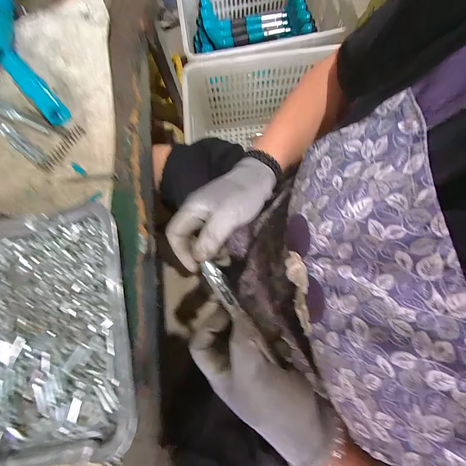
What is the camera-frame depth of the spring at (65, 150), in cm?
31.9
